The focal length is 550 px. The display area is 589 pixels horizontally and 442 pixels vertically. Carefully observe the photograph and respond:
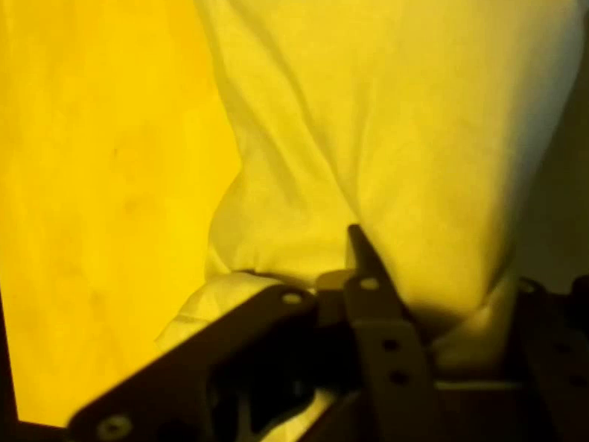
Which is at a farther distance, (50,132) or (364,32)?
(50,132)

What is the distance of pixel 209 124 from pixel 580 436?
0.981ft

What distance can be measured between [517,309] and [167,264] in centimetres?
29.4

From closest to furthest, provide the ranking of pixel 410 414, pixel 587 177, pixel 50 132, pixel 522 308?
pixel 410 414, pixel 522 308, pixel 587 177, pixel 50 132

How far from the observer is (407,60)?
0.418ft

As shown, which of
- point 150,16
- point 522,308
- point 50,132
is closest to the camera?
point 522,308

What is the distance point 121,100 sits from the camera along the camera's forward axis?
39.4 centimetres

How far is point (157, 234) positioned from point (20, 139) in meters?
0.19

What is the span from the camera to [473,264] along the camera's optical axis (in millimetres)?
119

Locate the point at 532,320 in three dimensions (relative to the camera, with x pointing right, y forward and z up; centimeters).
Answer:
(4.7, 10.9, -1.9)

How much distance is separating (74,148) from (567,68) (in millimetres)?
393

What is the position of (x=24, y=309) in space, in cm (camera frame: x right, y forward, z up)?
(-24.3, 49.0, -8.0)

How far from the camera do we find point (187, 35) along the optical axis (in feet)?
1.15

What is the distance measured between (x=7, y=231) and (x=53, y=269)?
0.08 metres

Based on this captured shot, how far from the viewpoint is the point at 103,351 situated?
42.7 cm

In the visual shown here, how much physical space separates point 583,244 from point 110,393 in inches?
7.56

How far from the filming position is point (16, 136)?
18.92 inches

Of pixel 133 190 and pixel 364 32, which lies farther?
pixel 133 190

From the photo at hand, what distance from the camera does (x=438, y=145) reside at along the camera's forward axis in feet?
0.40

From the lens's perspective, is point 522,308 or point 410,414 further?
point 522,308

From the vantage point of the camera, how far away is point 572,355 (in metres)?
0.10

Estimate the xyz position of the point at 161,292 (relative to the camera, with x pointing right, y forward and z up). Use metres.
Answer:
(-0.094, 0.384, -0.050)

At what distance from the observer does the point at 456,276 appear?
0.398 feet
